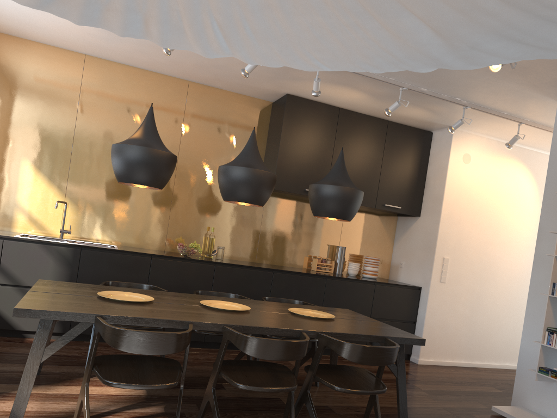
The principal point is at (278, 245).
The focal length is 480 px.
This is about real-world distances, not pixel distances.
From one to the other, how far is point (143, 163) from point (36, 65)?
2.77 metres

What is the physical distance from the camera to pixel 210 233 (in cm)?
551

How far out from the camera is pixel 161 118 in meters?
5.24

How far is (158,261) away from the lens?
463cm

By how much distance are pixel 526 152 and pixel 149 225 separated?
464cm

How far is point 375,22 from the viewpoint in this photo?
511 millimetres

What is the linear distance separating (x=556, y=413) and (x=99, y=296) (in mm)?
3677

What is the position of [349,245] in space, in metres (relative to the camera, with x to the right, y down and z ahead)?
(0.91, 0.01, 6.15)

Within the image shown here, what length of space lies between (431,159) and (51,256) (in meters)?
4.36

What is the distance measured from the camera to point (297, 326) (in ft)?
9.95

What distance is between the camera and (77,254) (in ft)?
14.4

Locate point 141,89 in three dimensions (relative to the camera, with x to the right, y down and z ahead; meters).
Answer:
(-1.46, -1.66, 5.15)

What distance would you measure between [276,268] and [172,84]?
2.31 m

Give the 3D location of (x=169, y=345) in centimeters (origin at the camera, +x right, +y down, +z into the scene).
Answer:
(-54, 50, 239)

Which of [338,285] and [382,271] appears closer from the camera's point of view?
[338,285]

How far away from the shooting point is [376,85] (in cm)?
458

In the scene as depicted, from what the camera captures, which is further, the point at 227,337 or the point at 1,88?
the point at 1,88

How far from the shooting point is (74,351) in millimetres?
4102

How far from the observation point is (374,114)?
18.2ft

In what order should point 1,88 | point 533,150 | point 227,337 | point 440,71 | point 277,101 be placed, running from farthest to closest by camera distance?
1. point 533,150
2. point 277,101
3. point 1,88
4. point 440,71
5. point 227,337

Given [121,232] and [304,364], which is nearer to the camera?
[304,364]

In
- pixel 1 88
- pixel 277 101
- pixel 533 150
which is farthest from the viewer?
pixel 533 150

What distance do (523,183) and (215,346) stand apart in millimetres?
4261
